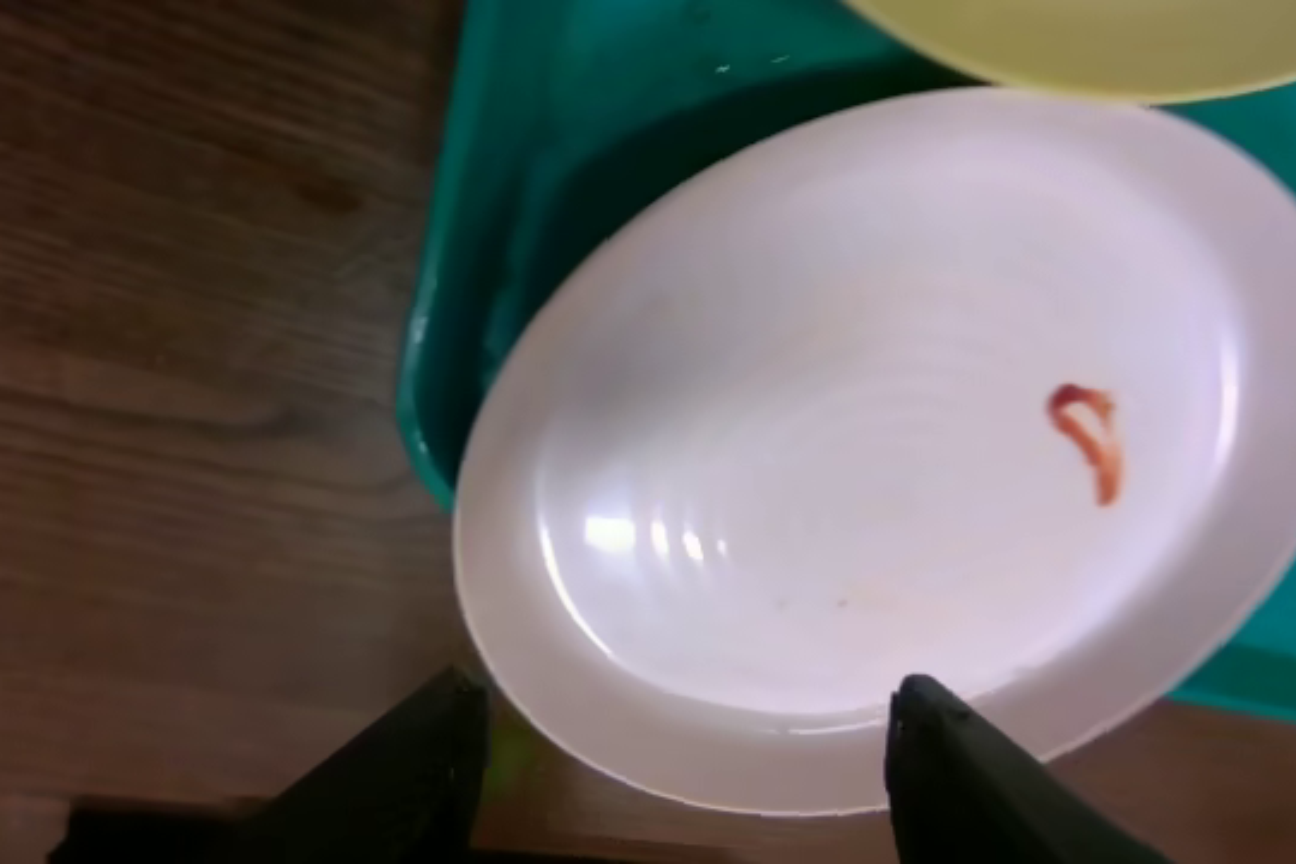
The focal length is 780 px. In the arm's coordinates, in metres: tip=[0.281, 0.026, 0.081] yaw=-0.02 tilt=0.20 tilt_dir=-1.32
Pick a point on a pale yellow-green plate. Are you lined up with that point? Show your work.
Pale yellow-green plate: pixel (1107, 49)
Where the gripper would land: (665, 375)
Gap right in the picture ≈ 0.068 m
Gap up in the picture ≈ 0.060 m
Picture right, in the arm's axes = (cos(yaw), sin(yaw)) = (cos(-0.02), sin(-0.02)) = (1.000, -0.020)
Picture up, in the arm's axes = (-sin(yaw), cos(yaw)) = (0.020, 1.000)
Move = gap right × picture right + gap up × picture up = 0.068 × (1.000, -0.020) + 0.060 × (0.020, 1.000) = (0.069, 0.059) m
Target = tip + move = (0.281, 0.026) + (0.069, 0.059) = (0.350, 0.085) m
Distance to move = √(0.069² + 0.059²) = 0.091 m
Lined up (within 0.02 m)? 0.091 ≥ 0.02, so no
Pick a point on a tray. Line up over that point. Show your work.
Tray: pixel (618, 92)
Where the gripper would land: (665, 375)
Gap right in the picture ≈ -0.008 m
Gap up in the picture ≈ 0.051 m
Picture right, in the arm's axes = (cos(yaw), sin(yaw)) = (cos(-0.02), sin(-0.02)) = (1.000, -0.020)
Picture up, in the arm's axes = (-sin(yaw), cos(yaw)) = (0.020, 1.000)
Move = gap right × picture right + gap up × picture up = -0.008 × (1.000, -0.020) + 0.051 × (0.020, 1.000) = (-0.007, 0.051) m
Target = tip + move = (0.281, 0.026) + (-0.007, 0.051) = (0.274, 0.077) m
Distance to move = √((-0.007)² + 0.051²) = 0.051 m
Lined up before moving (within 0.02 m)? 0.051 ≥ 0.02, so no
